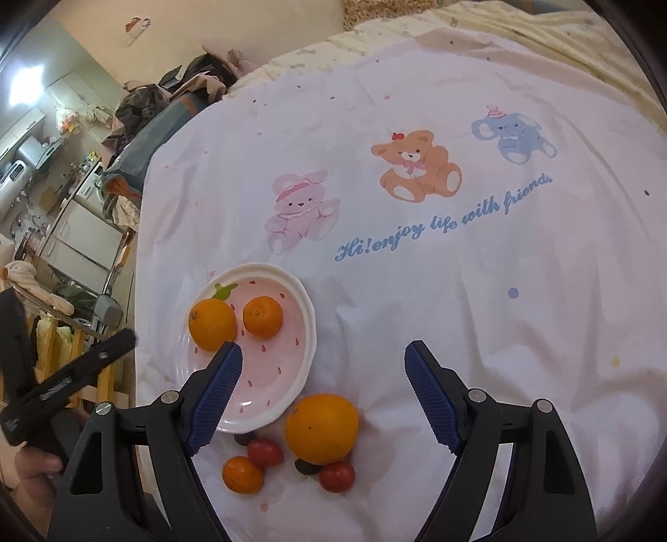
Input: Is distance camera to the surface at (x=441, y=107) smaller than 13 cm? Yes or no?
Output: No.
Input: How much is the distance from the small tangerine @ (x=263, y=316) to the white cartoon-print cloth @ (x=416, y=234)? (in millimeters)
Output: 178 mm.
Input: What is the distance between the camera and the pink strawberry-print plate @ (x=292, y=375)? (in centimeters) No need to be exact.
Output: 24 cm.
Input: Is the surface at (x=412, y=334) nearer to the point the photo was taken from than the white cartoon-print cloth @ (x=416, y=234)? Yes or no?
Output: Yes.
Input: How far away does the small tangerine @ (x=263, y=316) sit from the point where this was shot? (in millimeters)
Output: 258 mm.
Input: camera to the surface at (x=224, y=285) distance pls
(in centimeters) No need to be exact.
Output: 31 cm.
